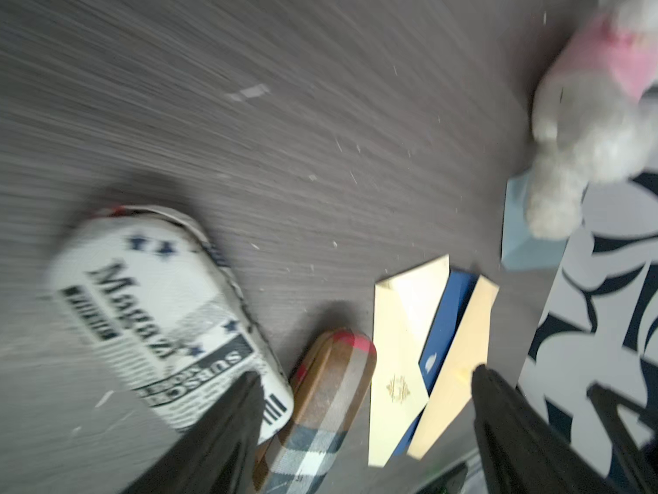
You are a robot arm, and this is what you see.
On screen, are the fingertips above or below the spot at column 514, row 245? below
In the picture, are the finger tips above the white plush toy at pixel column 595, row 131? no
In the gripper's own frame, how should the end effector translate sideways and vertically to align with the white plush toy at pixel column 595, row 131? 19.6 cm to the right and 4.1 cm up
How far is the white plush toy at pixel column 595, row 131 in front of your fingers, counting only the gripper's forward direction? approximately 19.1 cm
